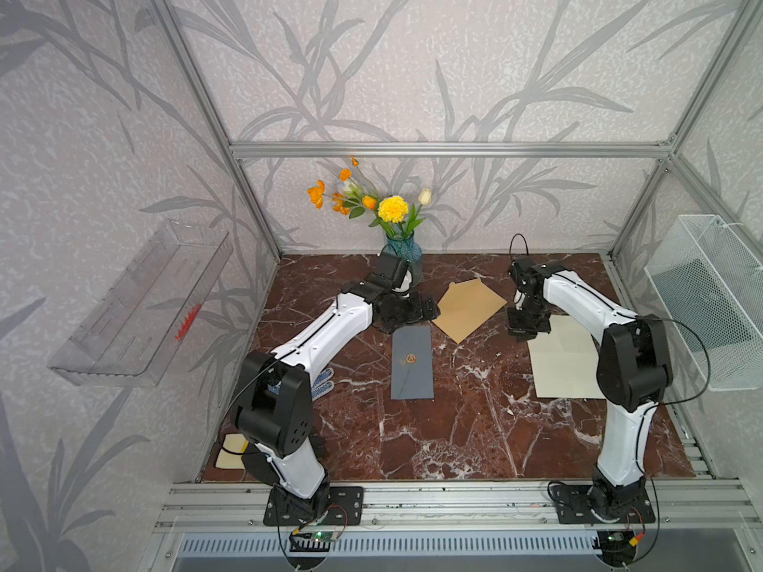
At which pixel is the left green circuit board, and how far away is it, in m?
(330, 537), 0.709 m
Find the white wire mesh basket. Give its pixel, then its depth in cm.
(752, 340), 60.7 cm
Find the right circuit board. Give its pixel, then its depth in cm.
(617, 549), 70.2 cm
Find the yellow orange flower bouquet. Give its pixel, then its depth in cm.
(350, 195), 102.9 cm
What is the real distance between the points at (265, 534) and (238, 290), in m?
0.634
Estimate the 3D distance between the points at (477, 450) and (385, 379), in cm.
28.9
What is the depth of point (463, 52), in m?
0.809
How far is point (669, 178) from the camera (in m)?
1.008
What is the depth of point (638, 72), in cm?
84.2
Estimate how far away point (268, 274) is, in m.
1.237
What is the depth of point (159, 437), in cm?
74.9
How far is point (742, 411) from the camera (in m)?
0.777
